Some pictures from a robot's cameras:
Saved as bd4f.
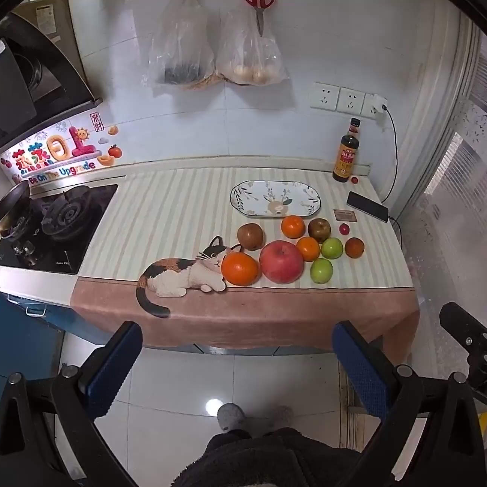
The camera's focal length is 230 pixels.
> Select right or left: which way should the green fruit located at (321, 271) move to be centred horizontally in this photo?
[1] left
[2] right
1
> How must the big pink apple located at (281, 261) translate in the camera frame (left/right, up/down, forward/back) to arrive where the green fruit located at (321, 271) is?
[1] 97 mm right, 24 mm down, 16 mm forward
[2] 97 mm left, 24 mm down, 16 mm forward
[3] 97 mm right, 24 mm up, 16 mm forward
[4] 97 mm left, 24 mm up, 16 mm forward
1
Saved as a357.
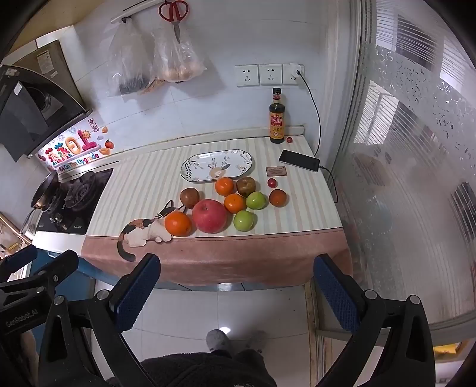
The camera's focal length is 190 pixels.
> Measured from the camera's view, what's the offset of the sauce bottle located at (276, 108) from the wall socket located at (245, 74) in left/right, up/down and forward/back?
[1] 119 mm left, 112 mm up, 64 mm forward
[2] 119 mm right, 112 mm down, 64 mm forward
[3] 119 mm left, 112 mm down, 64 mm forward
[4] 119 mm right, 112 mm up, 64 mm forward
2
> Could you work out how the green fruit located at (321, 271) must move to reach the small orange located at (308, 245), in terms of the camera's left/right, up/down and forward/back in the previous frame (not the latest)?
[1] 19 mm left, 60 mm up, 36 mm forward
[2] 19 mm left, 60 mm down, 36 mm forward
1
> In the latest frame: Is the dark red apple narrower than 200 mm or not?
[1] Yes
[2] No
1
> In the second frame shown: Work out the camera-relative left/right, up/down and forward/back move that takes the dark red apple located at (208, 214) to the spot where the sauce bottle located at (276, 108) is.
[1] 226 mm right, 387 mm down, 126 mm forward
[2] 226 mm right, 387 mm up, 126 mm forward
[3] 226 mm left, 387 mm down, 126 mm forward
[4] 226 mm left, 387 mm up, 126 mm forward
2
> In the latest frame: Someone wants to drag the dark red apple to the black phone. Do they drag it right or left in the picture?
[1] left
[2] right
2
